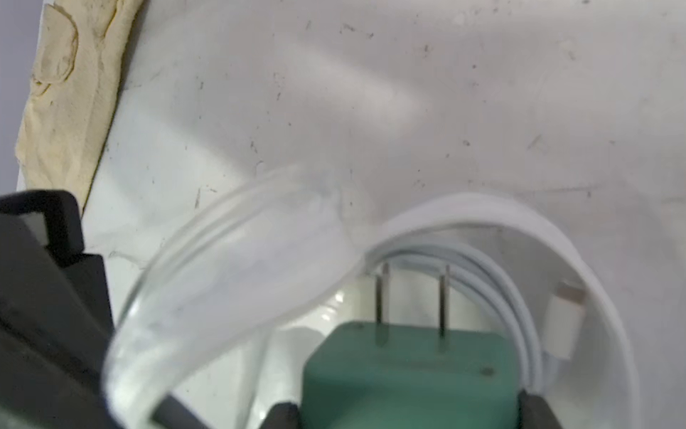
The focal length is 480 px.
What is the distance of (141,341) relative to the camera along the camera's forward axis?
0.075m

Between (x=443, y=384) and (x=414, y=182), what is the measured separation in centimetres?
7.2

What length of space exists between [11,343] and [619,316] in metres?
0.119

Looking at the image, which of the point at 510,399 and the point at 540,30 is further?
the point at 540,30

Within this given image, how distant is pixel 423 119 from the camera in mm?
144

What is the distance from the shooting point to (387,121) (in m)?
0.154

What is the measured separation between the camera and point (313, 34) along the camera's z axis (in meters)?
0.178

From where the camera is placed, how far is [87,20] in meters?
0.326

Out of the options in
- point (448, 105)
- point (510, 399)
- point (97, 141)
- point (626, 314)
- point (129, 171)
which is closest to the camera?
point (510, 399)

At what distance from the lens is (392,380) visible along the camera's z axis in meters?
0.087

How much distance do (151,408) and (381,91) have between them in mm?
109

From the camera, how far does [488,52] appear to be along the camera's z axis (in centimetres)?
12.6

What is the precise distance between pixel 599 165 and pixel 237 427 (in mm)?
178

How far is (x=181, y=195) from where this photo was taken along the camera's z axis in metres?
0.255

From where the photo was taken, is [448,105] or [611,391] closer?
[611,391]

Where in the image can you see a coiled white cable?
[512, 304]

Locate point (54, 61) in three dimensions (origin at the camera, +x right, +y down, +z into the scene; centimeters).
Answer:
(-20.9, -10.7, 37.1)

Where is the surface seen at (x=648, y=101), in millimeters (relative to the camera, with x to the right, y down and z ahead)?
(69, -24, 98)
